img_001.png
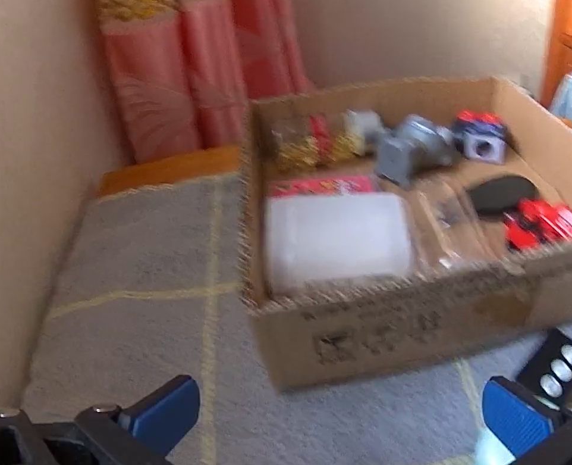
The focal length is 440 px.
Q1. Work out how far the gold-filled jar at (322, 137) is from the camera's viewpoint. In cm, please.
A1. 36.2

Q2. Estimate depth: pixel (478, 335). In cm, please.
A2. 22.3

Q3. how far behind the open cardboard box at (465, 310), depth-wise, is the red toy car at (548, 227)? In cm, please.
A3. 4.3

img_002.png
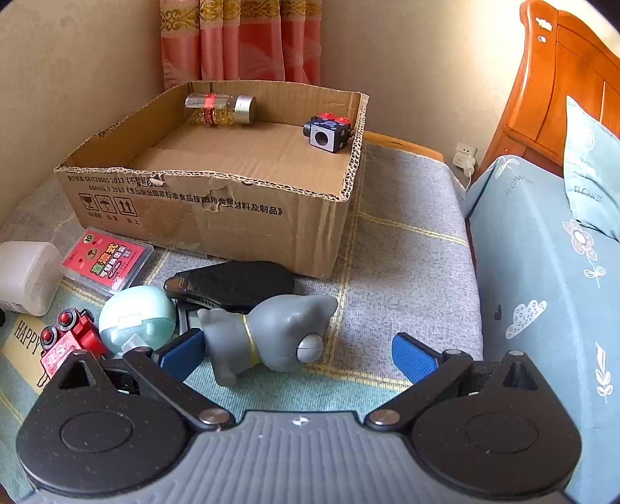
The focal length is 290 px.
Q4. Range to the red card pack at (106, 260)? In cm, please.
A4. 20.1

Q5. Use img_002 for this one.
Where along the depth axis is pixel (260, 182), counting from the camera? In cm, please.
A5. 15.5

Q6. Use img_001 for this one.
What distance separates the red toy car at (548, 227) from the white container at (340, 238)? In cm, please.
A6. 13.8

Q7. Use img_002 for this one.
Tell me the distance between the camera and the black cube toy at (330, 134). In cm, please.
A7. 29.1

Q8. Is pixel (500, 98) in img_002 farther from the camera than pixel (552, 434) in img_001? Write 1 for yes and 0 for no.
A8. 1

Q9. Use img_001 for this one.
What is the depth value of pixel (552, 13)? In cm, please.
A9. 83.3

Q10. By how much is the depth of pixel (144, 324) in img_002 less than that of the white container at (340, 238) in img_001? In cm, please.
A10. 8.4

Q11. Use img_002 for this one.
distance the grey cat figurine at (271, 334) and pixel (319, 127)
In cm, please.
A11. 24.3

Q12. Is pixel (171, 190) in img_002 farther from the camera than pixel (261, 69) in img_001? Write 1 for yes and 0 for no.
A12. 0

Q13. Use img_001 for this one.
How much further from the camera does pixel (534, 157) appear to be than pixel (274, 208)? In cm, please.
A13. 6.9

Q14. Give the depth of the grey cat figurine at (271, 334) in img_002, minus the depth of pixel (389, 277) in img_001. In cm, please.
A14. -9.0

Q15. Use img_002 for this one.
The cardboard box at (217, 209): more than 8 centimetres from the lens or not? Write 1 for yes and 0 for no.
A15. 1

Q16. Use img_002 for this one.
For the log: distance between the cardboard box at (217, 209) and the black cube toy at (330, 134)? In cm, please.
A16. 17.9

